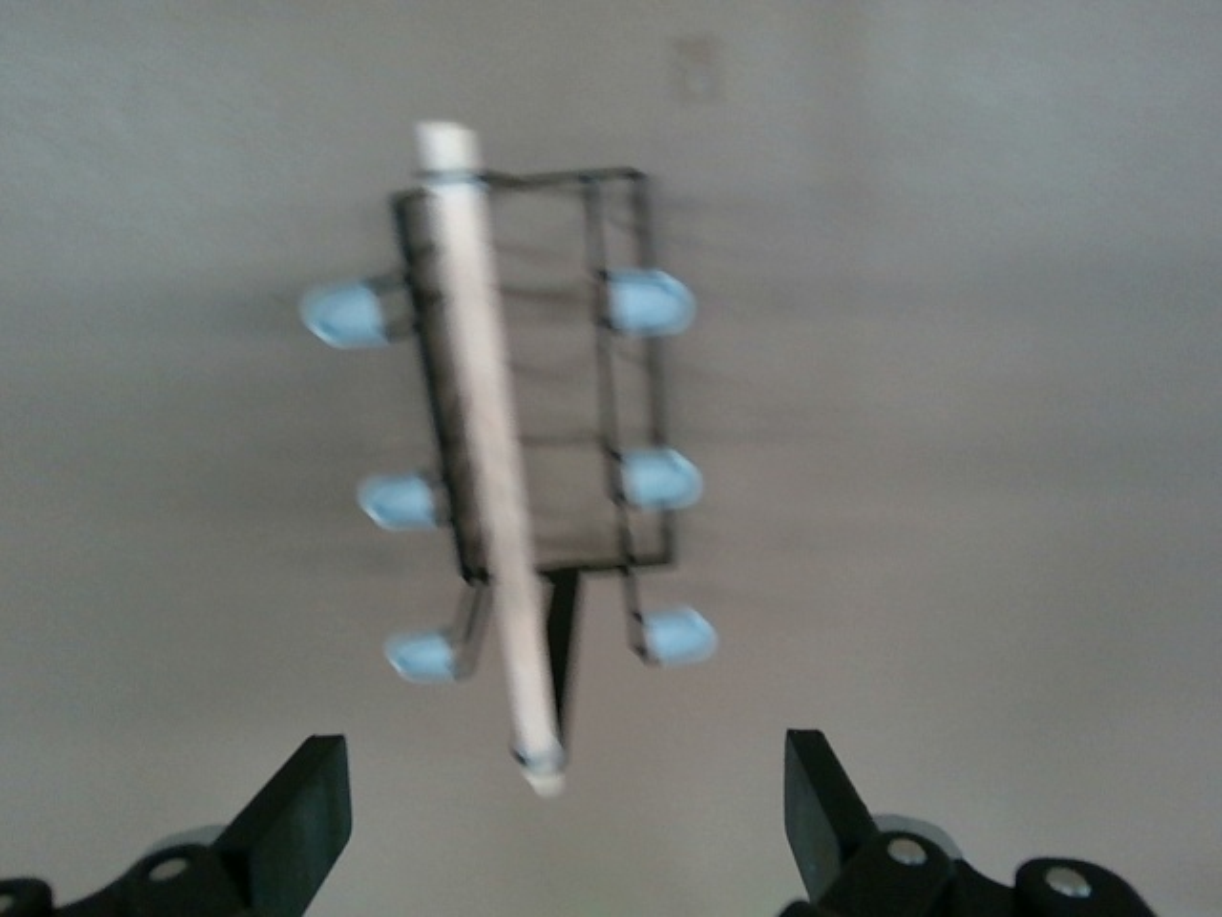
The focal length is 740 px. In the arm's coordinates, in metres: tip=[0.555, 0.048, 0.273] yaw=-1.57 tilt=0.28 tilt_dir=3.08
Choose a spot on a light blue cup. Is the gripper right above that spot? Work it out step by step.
Light blue cup: pixel (340, 314)
Where the gripper would land: (606, 400)
Error right in the picture ≈ -0.087 m
Error up in the picture ≈ 0.075 m
Picture right, in the arm's axes = (cos(yaw), sin(yaw)) = (cos(-1.57), sin(-1.57)) = (0.001, -1.000)
Picture up, in the arm's axes = (-sin(yaw), cos(yaw)) = (1.000, 0.001)
Move = error right · picture right + error up · picture up = -0.087 · (0.001, -1.000) + 0.075 · (1.000, 0.001) = (0.075, 0.087) m
New position = tip + move = (0.555, 0.048) + (0.075, 0.087) = (0.630, 0.135) m
Distance to move = √(0.075² + 0.087²) = 0.115 m
Lined up (within 0.02 m)? 0.115 ≥ 0.02, so no
